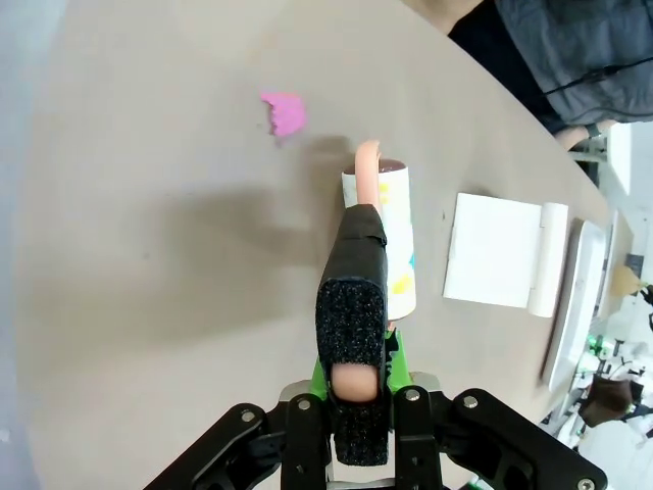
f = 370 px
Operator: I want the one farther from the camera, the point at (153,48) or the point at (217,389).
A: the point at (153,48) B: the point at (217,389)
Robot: B
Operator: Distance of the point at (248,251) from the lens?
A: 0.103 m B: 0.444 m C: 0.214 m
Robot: C
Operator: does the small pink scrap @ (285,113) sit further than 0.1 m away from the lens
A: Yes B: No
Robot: A
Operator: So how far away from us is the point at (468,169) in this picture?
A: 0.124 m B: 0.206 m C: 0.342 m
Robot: C
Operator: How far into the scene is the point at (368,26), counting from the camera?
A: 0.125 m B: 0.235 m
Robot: B
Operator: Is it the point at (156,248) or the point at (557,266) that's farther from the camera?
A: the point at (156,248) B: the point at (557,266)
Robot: B
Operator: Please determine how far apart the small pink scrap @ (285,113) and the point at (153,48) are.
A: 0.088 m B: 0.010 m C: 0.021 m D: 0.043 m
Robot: A
